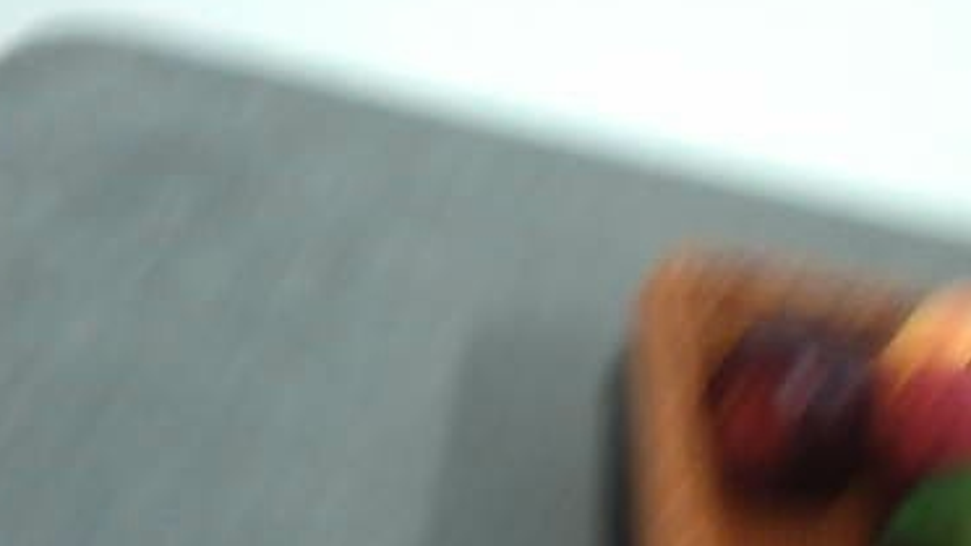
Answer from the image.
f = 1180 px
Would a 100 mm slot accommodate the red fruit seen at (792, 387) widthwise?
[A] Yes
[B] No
[A] Yes
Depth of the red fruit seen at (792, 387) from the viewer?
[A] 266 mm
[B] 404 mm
[B] 404 mm
